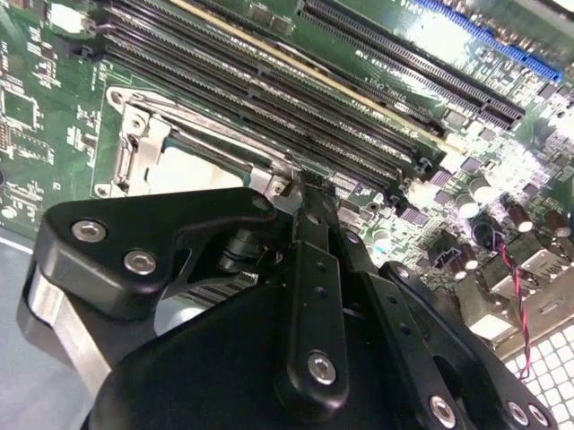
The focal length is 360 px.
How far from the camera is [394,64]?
0.123 m

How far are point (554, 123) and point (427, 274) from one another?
90 mm

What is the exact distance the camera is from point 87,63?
0.149 m

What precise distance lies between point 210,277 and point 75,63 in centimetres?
11.6

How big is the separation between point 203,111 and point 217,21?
1.42 inches

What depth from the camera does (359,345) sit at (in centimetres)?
8.2

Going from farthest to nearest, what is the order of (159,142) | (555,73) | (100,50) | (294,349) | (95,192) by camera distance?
(95,192) > (159,142) > (100,50) > (555,73) > (294,349)

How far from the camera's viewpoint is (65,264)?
0.065 metres

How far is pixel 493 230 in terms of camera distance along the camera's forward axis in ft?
0.502

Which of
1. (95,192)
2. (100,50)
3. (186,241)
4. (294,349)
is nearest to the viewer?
(294,349)

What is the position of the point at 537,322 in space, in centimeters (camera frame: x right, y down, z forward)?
(11.2, 4.9, 15.6)

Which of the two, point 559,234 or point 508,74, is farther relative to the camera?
point 559,234

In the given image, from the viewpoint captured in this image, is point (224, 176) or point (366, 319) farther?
point (224, 176)

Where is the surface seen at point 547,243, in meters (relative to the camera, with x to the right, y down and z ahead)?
(0.116, 0.013, 0.155)

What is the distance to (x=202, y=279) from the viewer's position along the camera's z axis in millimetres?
100

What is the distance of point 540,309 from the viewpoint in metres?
0.158

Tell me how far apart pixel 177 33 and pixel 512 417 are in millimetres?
155

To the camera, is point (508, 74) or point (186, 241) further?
point (508, 74)

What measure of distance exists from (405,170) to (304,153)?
4.4cm

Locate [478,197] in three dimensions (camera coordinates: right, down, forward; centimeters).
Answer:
(8.2, -0.7, 14.9)

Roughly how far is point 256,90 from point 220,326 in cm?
10.3

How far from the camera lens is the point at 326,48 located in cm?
13.2

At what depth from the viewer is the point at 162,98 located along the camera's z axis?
15.2 centimetres
